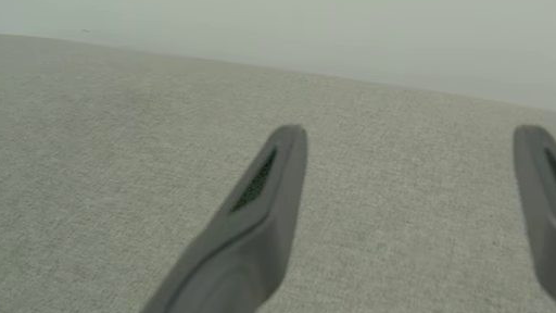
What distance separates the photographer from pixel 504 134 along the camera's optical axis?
0.362 m

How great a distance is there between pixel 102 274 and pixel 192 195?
0.216ft

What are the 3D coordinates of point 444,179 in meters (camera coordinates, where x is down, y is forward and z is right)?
(0.015, 0.322, 0.103)

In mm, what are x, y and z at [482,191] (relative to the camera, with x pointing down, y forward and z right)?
(22, 308, 123)

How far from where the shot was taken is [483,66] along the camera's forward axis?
0.551 meters

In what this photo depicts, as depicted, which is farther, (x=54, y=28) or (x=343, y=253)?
(x=54, y=28)

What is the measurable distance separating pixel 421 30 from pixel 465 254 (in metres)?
0.354

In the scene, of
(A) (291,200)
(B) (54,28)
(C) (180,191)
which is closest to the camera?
(A) (291,200)

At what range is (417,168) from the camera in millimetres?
334

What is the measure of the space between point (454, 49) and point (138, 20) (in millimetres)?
419

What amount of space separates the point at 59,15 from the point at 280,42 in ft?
1.115

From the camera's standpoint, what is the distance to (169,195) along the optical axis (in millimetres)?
340

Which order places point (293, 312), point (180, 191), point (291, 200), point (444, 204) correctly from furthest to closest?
point (180, 191), point (444, 204), point (293, 312), point (291, 200)

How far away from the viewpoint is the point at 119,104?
17.44 inches

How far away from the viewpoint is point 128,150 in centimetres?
38.6

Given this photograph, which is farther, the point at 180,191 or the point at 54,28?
the point at 54,28

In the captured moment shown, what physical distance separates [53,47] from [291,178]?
1.839 ft

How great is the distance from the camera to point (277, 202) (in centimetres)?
9.1

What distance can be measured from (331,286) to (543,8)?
390mm

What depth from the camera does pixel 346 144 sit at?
1.201ft

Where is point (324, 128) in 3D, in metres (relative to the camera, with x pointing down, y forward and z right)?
(-0.020, 0.387, 0.033)

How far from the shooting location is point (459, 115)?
390 millimetres
